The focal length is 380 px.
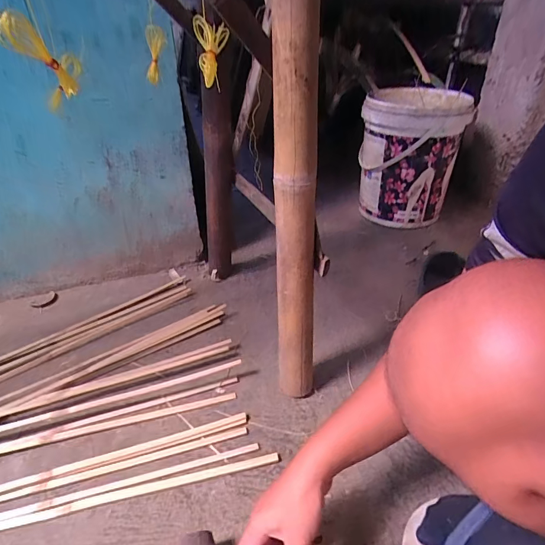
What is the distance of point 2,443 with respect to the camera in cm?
62.3

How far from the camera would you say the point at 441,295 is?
0.811 ft

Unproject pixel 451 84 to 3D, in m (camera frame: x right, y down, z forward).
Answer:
(0.687, -0.722, 1.463)

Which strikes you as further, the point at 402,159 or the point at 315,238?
the point at 402,159

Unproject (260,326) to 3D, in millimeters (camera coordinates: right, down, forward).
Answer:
(-26, 123, 864)

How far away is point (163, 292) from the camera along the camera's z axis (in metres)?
0.940

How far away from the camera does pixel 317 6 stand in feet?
1.433

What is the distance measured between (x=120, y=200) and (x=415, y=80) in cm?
105.1

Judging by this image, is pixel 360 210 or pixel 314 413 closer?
pixel 314 413

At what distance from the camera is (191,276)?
1059mm

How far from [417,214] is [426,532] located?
36.36 inches

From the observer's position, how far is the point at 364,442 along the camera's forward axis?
0.423 m

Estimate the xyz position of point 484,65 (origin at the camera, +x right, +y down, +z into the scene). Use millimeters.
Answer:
(721, -703, 1295)

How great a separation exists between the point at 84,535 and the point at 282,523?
31.1 centimetres

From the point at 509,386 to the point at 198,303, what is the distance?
2.575 feet

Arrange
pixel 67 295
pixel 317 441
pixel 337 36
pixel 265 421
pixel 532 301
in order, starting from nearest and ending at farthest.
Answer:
pixel 532 301 → pixel 317 441 → pixel 265 421 → pixel 67 295 → pixel 337 36

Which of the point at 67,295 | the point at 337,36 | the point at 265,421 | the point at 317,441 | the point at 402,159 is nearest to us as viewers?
the point at 317,441

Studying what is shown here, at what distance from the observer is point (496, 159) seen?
128.7 cm

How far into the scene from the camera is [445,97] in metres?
1.237

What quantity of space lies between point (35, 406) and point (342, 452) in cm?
54.9

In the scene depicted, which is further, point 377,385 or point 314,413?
point 314,413

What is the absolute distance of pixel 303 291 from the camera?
1.923ft

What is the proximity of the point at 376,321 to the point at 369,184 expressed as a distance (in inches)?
21.46
